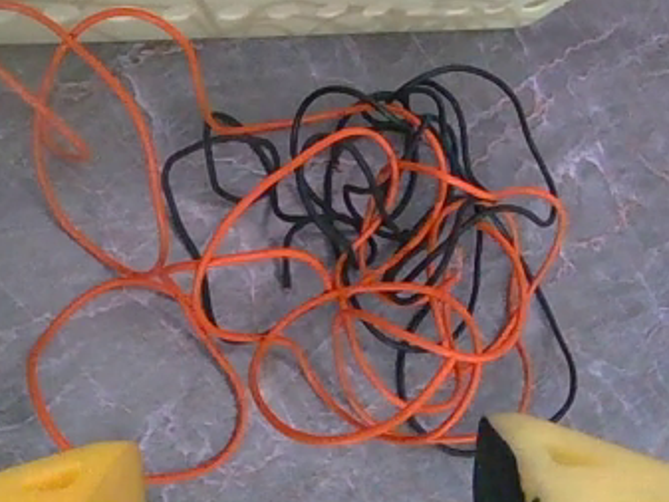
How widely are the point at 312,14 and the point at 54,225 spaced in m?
0.089

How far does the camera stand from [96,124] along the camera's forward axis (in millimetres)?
200

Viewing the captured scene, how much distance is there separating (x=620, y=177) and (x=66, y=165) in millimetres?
186

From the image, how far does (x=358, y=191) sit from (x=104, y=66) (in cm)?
7.9

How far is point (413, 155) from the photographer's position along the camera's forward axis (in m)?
0.232

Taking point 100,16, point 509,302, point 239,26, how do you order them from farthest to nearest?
point 509,302 → point 239,26 → point 100,16

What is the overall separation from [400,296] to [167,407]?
0.072m

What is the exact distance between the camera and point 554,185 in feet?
0.855

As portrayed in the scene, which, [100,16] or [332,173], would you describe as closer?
[100,16]

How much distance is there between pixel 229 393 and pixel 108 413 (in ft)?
0.099

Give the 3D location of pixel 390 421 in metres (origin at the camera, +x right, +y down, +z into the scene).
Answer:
(0.014, 0.044, 0.209)

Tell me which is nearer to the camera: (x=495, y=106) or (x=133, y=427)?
(x=133, y=427)

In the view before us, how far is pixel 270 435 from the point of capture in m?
0.204

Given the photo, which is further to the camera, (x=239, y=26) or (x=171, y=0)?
(x=239, y=26)

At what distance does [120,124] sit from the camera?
0.665 ft

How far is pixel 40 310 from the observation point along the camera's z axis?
0.185m

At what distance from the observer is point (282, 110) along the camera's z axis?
224mm

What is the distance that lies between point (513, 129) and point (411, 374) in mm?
90

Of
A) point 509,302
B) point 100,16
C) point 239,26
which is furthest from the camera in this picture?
point 509,302

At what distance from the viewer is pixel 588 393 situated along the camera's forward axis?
24.8 centimetres

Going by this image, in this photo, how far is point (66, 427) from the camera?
183 millimetres

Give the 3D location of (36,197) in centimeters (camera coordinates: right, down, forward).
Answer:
(-7.4, -1.3, 19.0)

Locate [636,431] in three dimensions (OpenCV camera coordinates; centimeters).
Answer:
(9.3, 5.5, 25.3)
